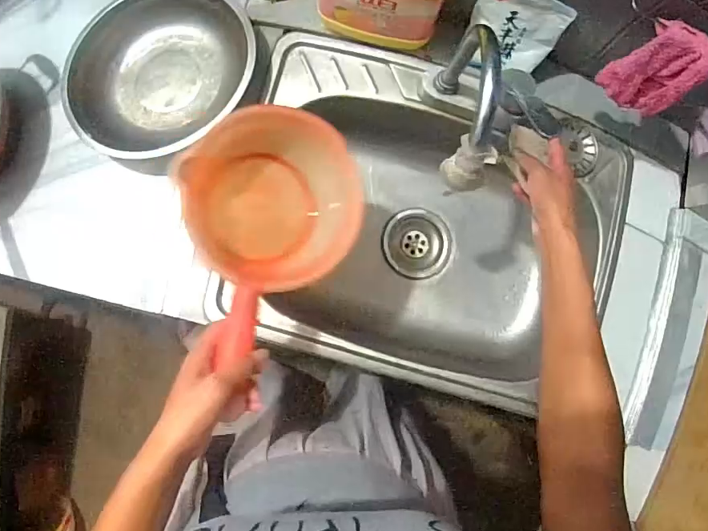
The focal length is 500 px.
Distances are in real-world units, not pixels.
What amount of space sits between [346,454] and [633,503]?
0.519 metres

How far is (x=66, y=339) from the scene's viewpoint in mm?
1263

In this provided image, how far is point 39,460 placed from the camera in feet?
3.843

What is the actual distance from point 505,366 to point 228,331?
48.2cm

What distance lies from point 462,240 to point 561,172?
31.6 centimetres

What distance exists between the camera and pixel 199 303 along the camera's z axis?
2.044 feet

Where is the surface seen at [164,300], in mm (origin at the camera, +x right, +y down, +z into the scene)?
(-252, 43, 623)

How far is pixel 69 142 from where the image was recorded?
0.619m

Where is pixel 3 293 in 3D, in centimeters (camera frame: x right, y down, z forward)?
(-108.6, 4.7, 126.4)

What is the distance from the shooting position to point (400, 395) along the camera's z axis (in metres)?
1.408

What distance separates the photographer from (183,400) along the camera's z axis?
37.5 cm

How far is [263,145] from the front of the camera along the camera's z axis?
518mm

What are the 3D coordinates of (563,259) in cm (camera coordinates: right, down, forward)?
(20.1, -1.3, 44.3)

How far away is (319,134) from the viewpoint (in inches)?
18.85

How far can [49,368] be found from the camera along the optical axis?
47.95 inches

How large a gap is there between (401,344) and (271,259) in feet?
1.033
